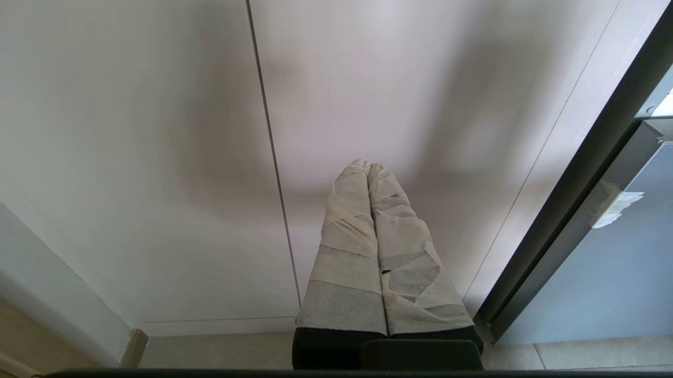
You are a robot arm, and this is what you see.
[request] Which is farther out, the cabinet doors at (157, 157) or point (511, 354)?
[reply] Point (511, 354).
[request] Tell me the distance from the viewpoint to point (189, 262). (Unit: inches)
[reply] 29.2 inches.
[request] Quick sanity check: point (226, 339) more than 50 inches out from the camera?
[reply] No.
